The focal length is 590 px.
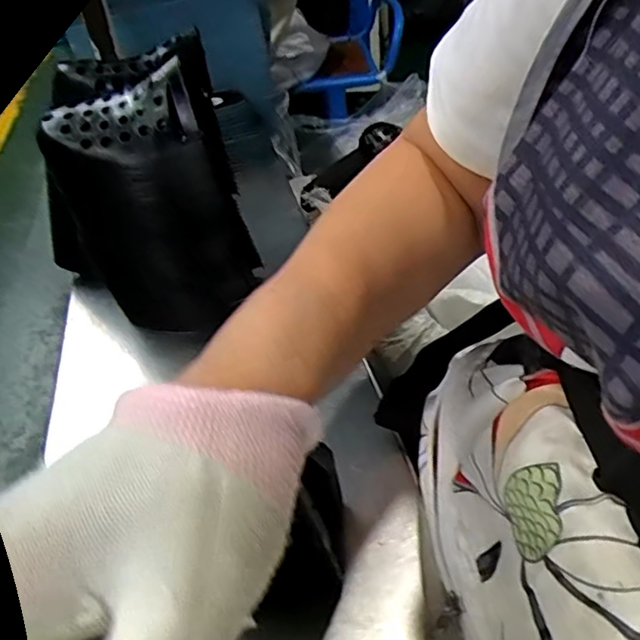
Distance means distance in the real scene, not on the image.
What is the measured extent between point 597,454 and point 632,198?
0.113 metres

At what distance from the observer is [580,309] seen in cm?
15.3

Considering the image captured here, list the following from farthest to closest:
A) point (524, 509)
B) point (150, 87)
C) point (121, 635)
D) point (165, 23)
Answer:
point (165, 23) → point (150, 87) → point (524, 509) → point (121, 635)

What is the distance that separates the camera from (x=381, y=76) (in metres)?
1.388

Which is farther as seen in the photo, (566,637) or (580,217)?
(566,637)

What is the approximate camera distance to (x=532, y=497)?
0.733 ft

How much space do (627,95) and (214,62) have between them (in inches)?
27.07

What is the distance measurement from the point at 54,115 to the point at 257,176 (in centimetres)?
30.1

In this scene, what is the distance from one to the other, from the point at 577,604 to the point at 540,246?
0.413ft

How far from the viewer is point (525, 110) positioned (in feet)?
0.701

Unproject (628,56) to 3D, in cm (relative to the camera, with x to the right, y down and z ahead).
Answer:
(8.0, -6.8, 15.2)

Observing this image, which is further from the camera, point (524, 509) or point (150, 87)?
point (150, 87)

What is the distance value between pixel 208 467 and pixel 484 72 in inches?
8.18

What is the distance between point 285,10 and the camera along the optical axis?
49.71 inches

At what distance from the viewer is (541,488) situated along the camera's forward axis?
0.222m

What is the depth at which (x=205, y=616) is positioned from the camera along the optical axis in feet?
0.415

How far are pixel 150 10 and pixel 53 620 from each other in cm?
59.4

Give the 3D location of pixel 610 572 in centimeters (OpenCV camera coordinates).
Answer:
(9.5, 8.3, 19.2)

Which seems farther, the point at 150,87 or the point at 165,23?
the point at 165,23

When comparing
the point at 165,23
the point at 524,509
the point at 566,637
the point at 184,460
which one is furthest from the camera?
the point at 165,23

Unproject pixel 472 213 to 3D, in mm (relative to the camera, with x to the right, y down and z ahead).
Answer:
(80, -56, 307)

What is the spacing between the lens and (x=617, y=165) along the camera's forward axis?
14.9 cm

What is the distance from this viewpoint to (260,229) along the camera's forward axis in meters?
0.621
